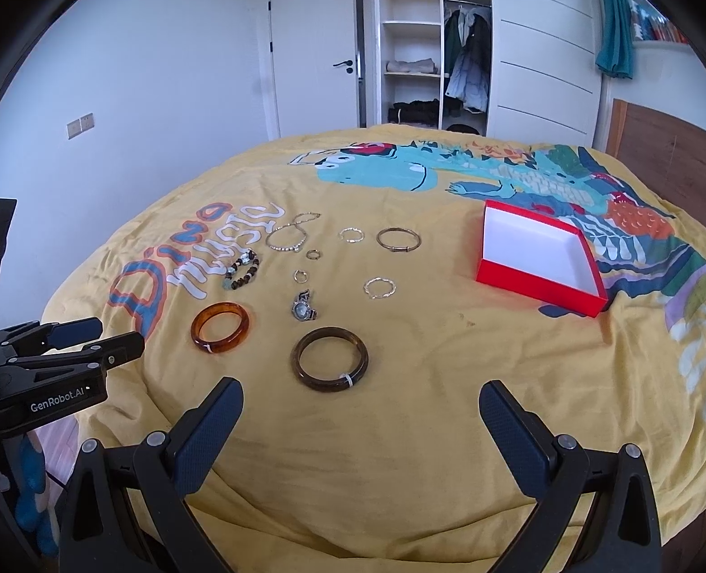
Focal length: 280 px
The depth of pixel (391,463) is 19.0 cm.
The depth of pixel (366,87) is 174.1 cm.
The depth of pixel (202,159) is 162.2 cm.
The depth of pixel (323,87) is 180.4 cm.
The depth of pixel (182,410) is 22.5 cm.
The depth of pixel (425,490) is 17.0 cm.
